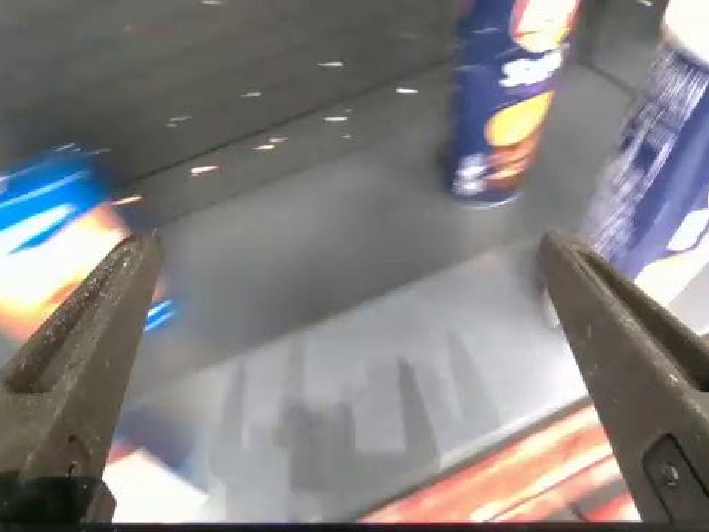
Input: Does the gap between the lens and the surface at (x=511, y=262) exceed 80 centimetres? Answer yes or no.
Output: no
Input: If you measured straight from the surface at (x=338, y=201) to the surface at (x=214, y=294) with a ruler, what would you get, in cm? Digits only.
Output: 12.4
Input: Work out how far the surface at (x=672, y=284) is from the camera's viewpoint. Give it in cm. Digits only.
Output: 23.9
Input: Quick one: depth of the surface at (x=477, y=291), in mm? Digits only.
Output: 334
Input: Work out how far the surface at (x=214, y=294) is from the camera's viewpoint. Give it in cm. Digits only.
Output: 34.8
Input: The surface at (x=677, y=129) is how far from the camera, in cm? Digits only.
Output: 17.2
